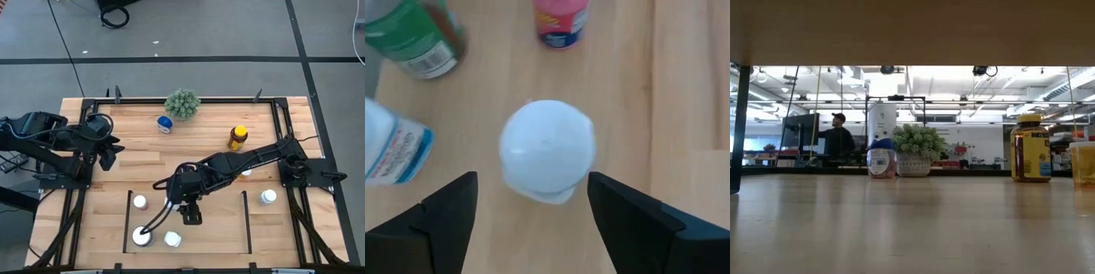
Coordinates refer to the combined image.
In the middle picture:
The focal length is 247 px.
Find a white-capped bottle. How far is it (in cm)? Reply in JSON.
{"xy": [547, 149], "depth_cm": 9.3}
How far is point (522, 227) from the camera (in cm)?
17.8
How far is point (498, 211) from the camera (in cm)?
18.2
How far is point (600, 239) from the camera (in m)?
0.168
